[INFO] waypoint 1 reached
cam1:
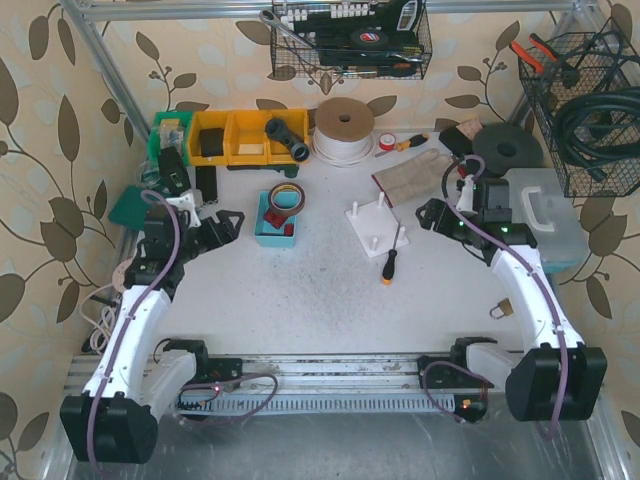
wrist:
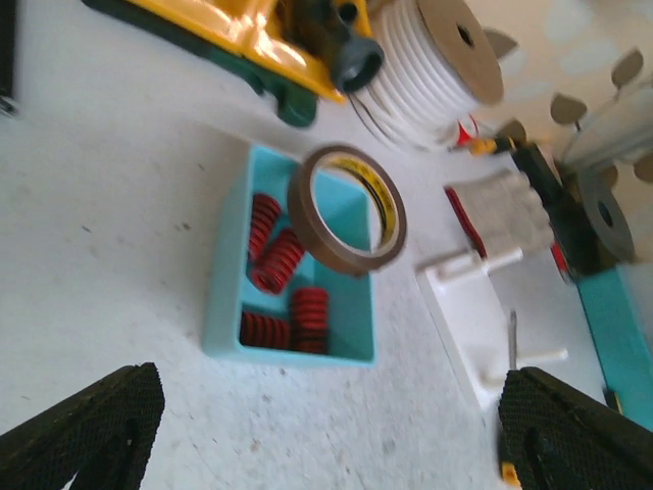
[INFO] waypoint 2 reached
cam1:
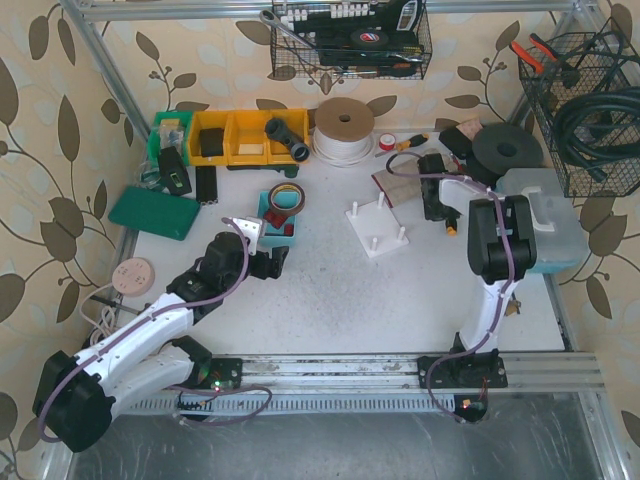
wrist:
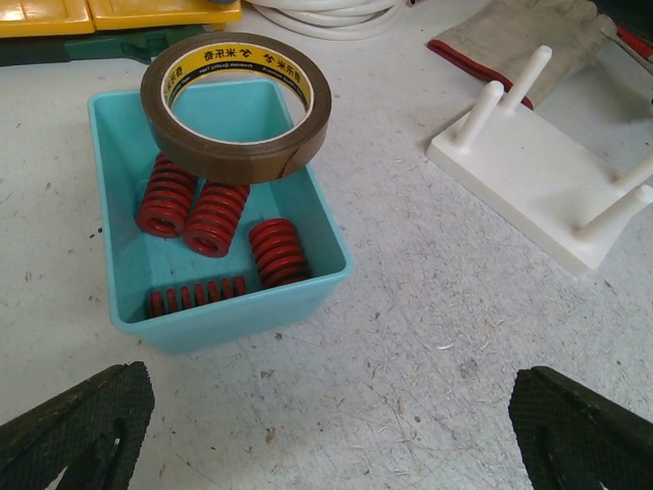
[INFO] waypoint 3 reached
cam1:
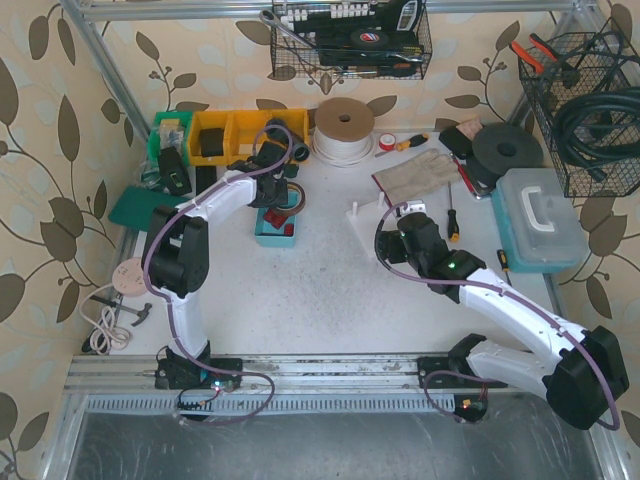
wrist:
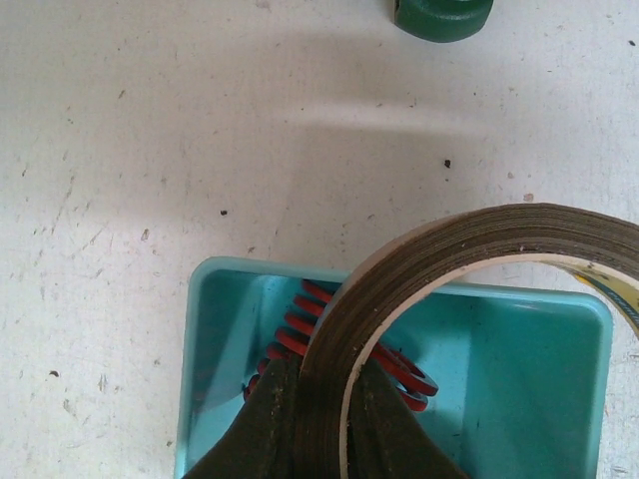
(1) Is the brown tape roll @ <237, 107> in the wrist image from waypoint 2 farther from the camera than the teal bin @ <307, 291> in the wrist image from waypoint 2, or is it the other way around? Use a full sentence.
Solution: Comparing the brown tape roll @ <237, 107> in the wrist image from waypoint 2 with the teal bin @ <307, 291> in the wrist image from waypoint 2, the object at greater depth is the brown tape roll.
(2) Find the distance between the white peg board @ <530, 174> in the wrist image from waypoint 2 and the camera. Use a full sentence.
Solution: As far as I can tell, the white peg board @ <530, 174> in the wrist image from waypoint 2 is 33.0 centimetres from the camera.
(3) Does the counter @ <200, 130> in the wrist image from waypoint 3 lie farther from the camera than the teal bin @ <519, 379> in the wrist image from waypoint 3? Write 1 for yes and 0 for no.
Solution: 1
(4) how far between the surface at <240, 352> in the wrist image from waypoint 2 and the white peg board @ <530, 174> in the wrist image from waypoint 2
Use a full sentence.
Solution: The surface at <240, 352> in the wrist image from waypoint 2 and the white peg board @ <530, 174> in the wrist image from waypoint 2 sit about 27.0 centimetres from each other.
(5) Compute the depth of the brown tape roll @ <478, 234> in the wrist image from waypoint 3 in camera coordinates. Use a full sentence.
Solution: The distance between the camera and the brown tape roll @ <478, 234> in the wrist image from waypoint 3 comes out to 7.7 centimetres.
